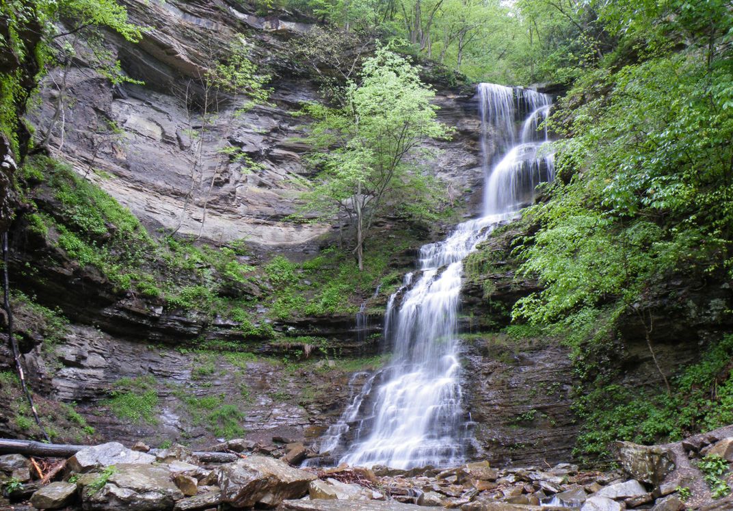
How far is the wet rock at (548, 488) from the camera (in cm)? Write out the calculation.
Endpoints: (537, 483), (559, 490)
Real size ≈ 35.9 cm
Size in the image = √((559 − 537)² + (490 − 483)²) = 23 px
Focal length ≈ 430 px
Distance = focal length × real size / size in the image = 430 × 35.9 / 23 = 671.2 cm
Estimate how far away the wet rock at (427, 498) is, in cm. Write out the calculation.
Endpoints: (416, 501), (442, 501)
Real size ≈ 37.9 cm
Size in the image = 442 − 416 = 26 px
Distance = focal length × real size / size in the image = 430 × 37.9 / 26 = 626.8 cm
